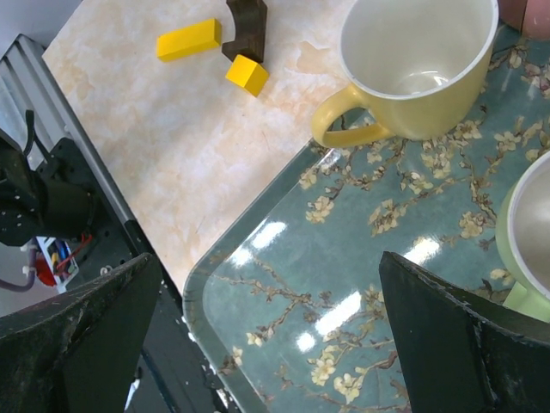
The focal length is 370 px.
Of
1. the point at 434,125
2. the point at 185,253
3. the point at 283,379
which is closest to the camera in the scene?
the point at 434,125

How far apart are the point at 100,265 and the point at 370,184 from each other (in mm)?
297

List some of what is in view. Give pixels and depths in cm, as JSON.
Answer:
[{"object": "yellow mug", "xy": [418, 69], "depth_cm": 27.4}, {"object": "teal floral tray", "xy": [302, 258], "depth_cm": 31.2}]

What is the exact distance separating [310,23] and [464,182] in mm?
200

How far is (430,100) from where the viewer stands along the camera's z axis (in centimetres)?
19.3

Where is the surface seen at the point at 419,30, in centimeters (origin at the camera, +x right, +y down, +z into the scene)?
(9.3, -11.3, 23.7)

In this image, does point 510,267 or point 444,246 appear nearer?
point 510,267

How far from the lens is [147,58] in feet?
1.402

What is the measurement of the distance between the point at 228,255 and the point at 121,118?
21.9cm

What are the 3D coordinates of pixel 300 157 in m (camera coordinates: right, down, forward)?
(0.021, -0.041, 0.313)

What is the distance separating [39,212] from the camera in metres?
0.348

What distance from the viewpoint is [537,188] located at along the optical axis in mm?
222

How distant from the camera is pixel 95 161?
439 mm

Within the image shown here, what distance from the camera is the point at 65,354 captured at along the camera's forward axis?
0.269 ft

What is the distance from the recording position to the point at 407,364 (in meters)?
0.118

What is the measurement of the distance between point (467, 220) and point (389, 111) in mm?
108

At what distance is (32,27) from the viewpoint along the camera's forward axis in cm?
54.0

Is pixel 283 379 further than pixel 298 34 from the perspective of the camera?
No
